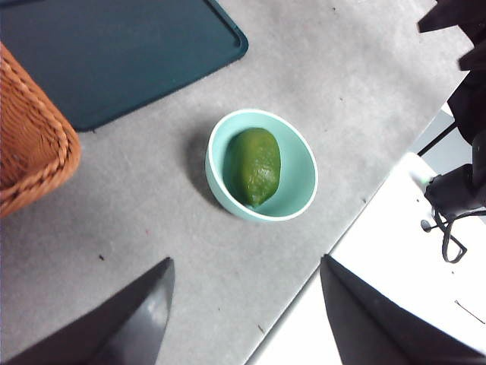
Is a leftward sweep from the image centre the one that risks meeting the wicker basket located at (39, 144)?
yes
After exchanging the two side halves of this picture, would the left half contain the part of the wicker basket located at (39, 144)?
no
